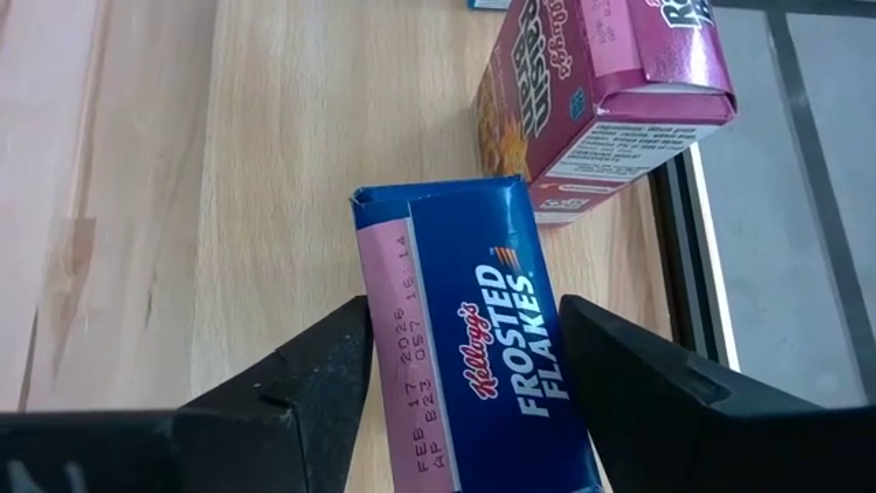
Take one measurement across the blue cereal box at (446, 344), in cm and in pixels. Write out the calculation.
Actual size ≈ 3.8 cm
Edges: (377, 355), (557, 328)
Apparent size = √((557 - 377)² + (355 - 328)²) = 182 px
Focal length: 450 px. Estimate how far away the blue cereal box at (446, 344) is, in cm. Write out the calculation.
Distance = focal length × actual size / apparent size = 450 × 3.8 / 182 = 9.4 cm
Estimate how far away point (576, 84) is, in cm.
12.1
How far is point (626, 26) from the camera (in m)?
0.116
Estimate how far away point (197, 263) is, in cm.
21.0
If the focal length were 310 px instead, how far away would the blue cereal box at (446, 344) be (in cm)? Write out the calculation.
Distance = focal length × actual size / apparent size = 310 × 3.8 / 182 = 6.5 cm
